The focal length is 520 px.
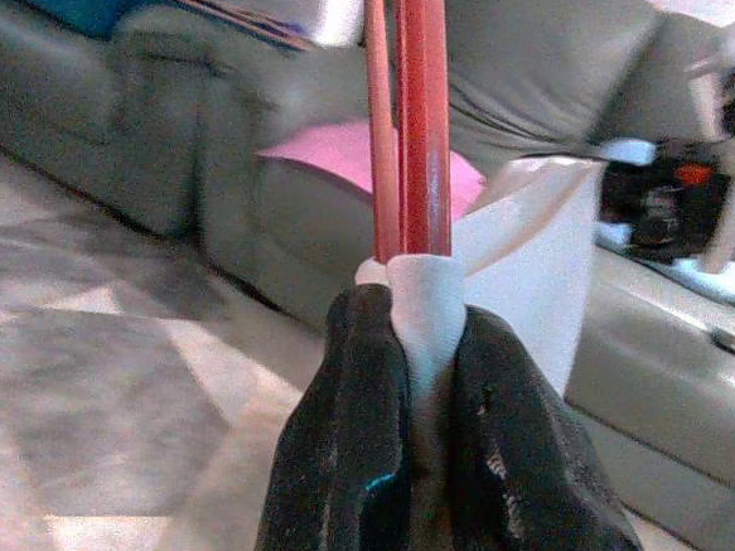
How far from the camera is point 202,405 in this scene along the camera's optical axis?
944 mm

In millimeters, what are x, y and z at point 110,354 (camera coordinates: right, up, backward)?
(-482, -149, -959)

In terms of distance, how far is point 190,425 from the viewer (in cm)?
90.6

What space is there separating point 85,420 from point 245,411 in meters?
0.265

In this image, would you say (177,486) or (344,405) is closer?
(344,405)

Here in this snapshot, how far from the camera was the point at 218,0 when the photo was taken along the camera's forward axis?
1.179m

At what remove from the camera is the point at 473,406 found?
63 mm

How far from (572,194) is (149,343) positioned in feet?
3.157

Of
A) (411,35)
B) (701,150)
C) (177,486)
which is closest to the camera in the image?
(411,35)

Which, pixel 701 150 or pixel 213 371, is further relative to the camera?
pixel 213 371

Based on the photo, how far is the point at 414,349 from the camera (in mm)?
74

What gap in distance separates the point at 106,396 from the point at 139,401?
0.178ft

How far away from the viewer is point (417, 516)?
7.4cm

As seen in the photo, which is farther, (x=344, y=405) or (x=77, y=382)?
(x=77, y=382)

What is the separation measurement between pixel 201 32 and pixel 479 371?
3.690 feet

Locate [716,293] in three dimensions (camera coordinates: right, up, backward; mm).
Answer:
(805, -41, -1140)

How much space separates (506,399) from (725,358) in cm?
105.6

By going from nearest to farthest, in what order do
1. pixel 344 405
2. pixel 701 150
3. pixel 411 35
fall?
pixel 344 405, pixel 411 35, pixel 701 150

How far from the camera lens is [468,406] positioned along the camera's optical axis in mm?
64

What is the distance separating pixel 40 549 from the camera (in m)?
0.691

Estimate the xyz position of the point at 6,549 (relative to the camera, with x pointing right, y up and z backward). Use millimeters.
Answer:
(-478, -363, -679)

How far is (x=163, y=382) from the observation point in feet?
3.122

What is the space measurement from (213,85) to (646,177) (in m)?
0.967
